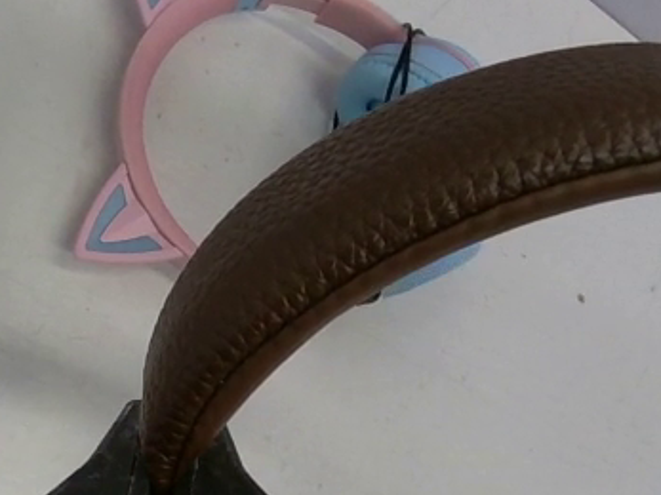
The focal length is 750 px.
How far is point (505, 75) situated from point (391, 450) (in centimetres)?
36.1

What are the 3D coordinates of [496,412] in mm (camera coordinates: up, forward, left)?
(-103, 478, -102)

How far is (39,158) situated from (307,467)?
214mm

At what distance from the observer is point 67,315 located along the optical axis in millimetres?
348

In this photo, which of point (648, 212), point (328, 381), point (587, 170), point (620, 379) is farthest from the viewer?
point (648, 212)

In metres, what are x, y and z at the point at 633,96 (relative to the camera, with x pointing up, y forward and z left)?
(0.016, 0.089, -0.032)

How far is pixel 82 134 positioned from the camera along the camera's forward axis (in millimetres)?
372

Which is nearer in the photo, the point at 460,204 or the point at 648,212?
the point at 460,204

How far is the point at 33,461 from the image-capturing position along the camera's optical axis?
0.323m

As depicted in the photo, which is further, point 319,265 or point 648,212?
point 648,212

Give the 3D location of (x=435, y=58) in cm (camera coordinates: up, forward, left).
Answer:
(9.5, 40.9, -5.1)

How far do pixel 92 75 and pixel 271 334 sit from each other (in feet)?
1.078

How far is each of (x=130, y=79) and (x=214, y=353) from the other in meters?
0.299

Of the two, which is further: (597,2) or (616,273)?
(597,2)

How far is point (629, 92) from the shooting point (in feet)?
0.293

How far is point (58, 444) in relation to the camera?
0.331 metres

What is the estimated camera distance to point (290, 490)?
0.391 meters

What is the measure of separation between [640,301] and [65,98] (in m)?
0.420

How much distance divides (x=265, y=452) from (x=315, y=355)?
0.203 feet

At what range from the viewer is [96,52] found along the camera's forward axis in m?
0.386

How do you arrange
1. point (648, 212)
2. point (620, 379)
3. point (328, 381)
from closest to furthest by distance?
1. point (328, 381)
2. point (620, 379)
3. point (648, 212)

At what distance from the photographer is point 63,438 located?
0.333 meters

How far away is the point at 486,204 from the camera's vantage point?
8.7 cm
